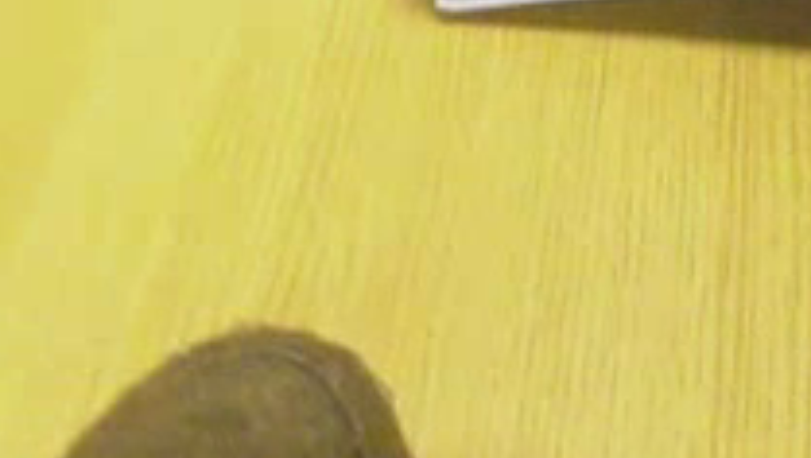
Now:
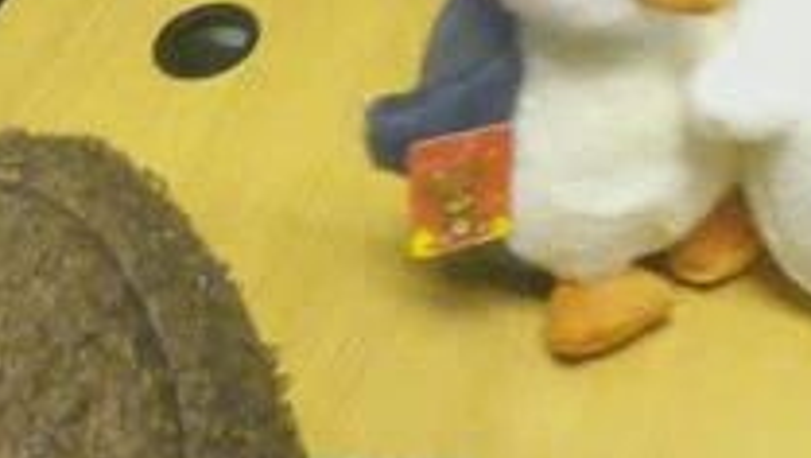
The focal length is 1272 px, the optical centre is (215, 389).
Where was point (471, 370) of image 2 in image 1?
out of view
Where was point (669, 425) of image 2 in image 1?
out of view
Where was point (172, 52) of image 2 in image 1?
out of view
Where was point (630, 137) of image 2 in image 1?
out of view
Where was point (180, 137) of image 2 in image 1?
out of view
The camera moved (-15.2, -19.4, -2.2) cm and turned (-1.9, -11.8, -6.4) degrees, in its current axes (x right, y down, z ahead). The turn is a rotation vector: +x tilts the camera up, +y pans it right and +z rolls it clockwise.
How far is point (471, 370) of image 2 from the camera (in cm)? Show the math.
Match in image 1: out of view, so can't triangulate
Depth ≈ 47.9 cm
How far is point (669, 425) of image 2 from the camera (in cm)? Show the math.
Match in image 1: out of view, so can't triangulate
Depth ≈ 44.2 cm
